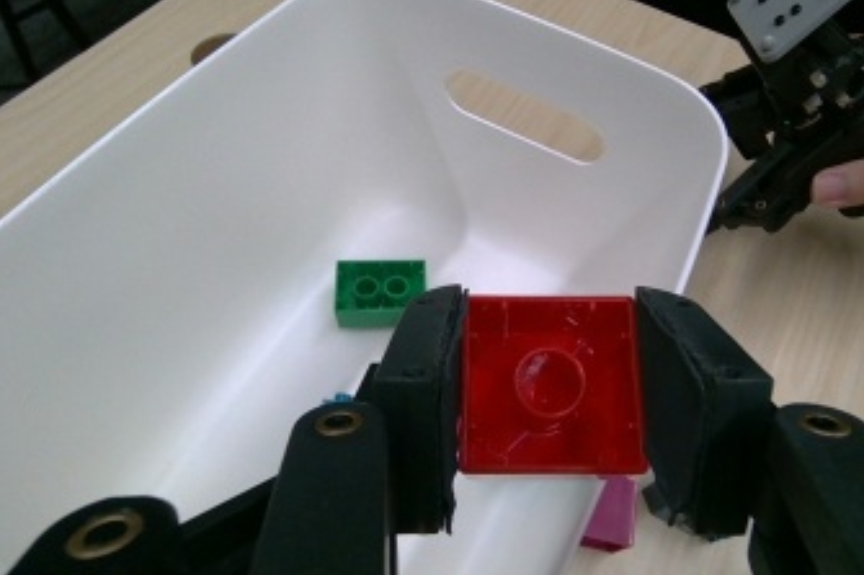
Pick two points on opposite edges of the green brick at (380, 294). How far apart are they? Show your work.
Physical size: about 3.5 cm
Edges: (380, 261), (380, 326)
Size in pixels = 326 - 261 = 65 px
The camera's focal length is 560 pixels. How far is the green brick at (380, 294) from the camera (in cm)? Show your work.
Distance = focal length * physical size / size in pixels = 560 * 3.5 / 65 = 30.2 cm
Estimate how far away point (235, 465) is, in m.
0.269
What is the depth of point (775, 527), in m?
0.073
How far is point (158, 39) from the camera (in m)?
0.416
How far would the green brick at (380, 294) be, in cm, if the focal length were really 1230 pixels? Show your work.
Distance = focal length * physical size / size in pixels = 1230 * 3.5 / 65 = 66.2 cm
